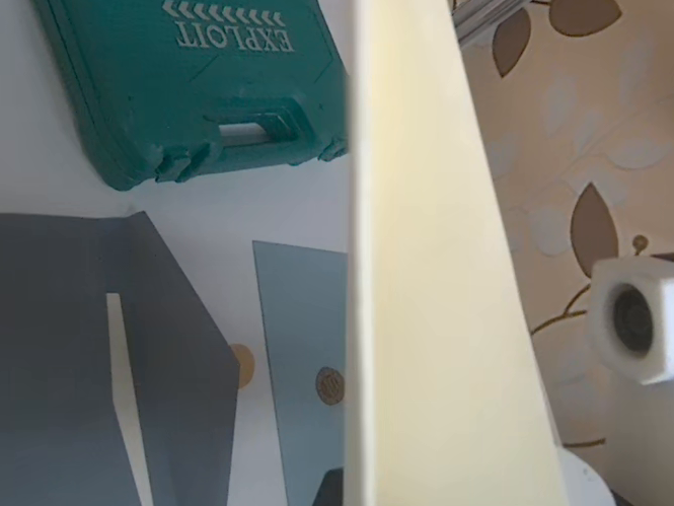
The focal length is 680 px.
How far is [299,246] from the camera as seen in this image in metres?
0.55

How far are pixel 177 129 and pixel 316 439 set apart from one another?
0.23m

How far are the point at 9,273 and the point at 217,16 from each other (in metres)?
0.23

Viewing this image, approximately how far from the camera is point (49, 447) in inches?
14.62

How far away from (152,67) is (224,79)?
0.06m

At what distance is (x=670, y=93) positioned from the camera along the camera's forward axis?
29.38 inches

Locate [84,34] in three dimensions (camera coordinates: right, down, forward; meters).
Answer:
(-0.156, -0.128, 0.426)

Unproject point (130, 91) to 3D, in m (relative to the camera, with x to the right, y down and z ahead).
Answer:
(-0.126, -0.094, 0.423)

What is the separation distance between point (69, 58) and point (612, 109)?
24.35 inches

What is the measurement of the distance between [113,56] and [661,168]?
1.983 feet

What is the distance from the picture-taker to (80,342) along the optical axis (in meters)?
0.40

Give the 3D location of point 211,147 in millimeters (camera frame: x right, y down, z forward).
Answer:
(-83, -67, 457)

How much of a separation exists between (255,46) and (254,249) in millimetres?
147

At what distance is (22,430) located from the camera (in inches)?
14.40

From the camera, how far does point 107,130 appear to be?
42.2 centimetres

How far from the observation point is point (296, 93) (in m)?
0.54

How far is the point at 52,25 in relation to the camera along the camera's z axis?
0.44m

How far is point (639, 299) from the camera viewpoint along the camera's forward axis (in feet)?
0.62
